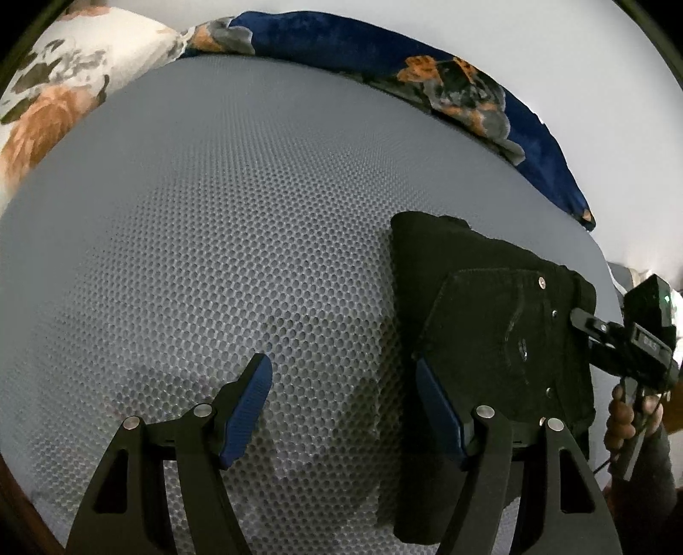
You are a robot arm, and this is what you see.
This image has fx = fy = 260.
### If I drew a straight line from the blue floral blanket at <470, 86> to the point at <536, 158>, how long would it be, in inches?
7.5

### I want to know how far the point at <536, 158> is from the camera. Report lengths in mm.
358

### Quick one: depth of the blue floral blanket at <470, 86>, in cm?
30.8

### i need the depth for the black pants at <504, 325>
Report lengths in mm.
136

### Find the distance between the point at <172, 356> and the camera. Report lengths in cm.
11.7

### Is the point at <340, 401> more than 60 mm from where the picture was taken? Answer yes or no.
yes

